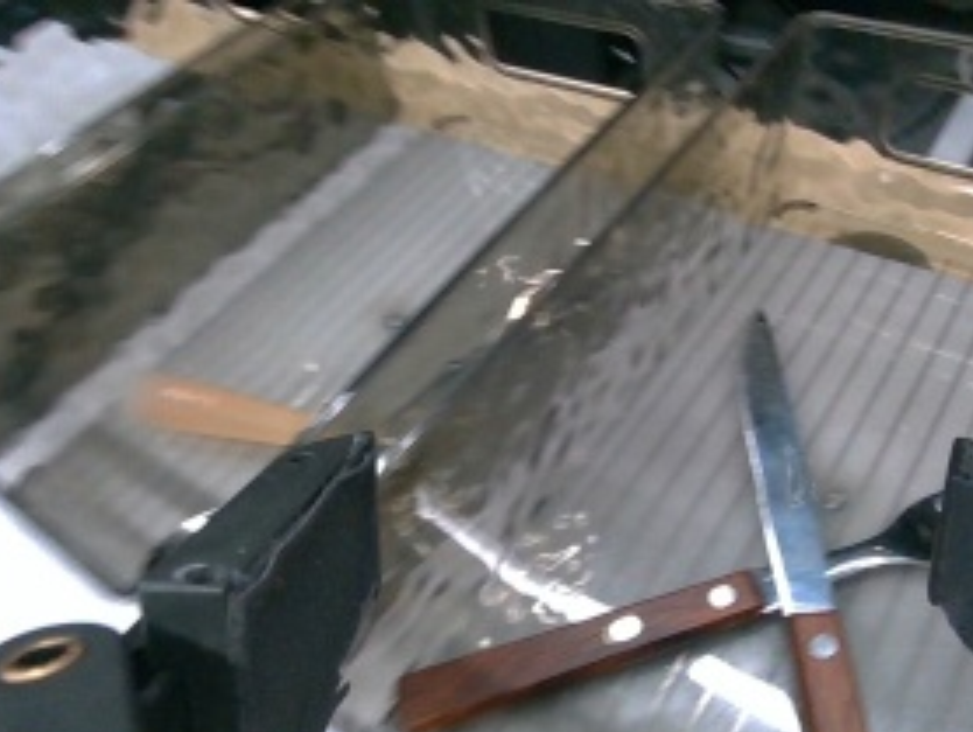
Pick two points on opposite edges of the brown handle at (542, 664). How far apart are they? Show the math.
True size ≈ 9.9 cm
Endpoints: (396, 709), (761, 597)
Apparent size = sqrt((761 - 396)^2 + (709 - 597)^2) = 382 px
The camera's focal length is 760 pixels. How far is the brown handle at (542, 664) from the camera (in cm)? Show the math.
Depth = focal length * true size / apparent size = 760 * 9.9 / 382 = 19.7 cm
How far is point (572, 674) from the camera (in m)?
0.195
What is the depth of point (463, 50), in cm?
34.2
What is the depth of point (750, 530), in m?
0.224
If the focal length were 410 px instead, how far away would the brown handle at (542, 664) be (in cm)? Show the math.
Depth = focal length * true size / apparent size = 410 * 9.9 / 382 = 10.6 cm
